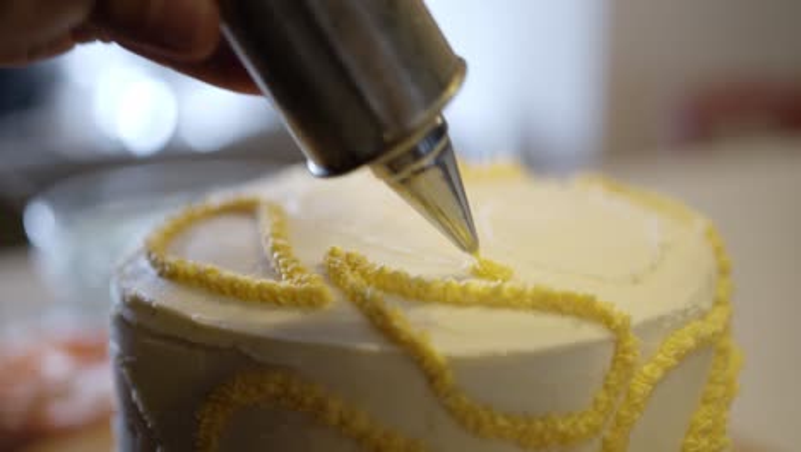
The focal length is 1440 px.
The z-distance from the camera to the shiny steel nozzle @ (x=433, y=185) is 305 mm.
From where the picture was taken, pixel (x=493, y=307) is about 310 mm away.
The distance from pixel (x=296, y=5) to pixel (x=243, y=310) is 70 mm.
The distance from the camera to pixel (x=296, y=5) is 286 mm.
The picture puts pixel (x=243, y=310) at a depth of 315 mm.
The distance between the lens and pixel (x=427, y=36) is 294 mm.
